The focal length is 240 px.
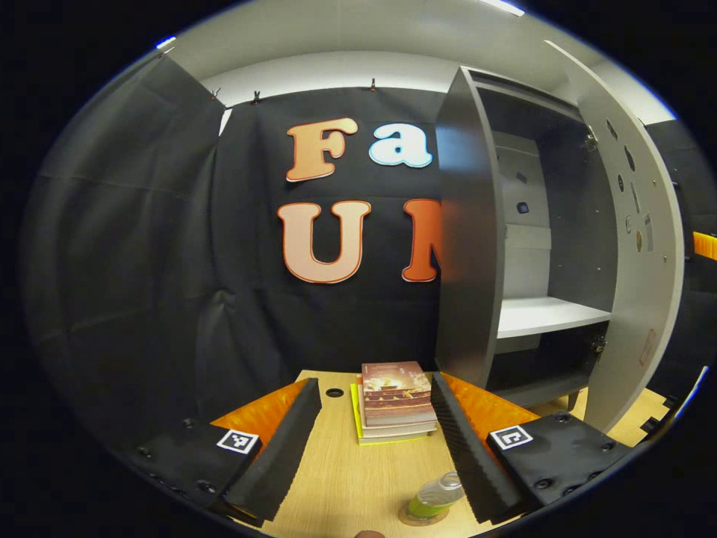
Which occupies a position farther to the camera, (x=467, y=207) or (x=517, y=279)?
(x=517, y=279)

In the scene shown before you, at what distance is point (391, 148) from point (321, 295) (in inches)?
25.70

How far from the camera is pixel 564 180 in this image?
45.8cm

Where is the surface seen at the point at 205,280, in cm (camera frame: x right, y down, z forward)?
(-52.0, 4.3, 69.3)

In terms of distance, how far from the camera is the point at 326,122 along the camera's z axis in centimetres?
78.5

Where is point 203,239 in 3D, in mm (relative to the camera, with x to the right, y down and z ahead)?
(-538, -116, 697)

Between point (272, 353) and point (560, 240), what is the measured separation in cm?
111.8

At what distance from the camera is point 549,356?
19.62 inches

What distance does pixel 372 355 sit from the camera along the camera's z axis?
809 mm

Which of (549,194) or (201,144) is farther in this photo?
(201,144)

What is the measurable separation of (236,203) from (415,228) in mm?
647

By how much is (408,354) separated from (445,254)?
0.43 m

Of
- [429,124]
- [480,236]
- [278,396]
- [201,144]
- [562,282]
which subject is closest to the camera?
[278,396]

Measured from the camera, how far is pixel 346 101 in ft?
2.60

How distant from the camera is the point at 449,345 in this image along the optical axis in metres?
0.53

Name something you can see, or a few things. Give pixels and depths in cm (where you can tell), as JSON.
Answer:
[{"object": "wooden table", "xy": [343, 478]}, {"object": "clear bottle", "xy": [439, 495]}, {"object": "grey cabinet", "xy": [467, 246], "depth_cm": 44.8}, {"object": "round coaster", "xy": [409, 519]}]

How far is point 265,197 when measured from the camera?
793 millimetres

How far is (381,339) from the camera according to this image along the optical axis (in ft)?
2.61
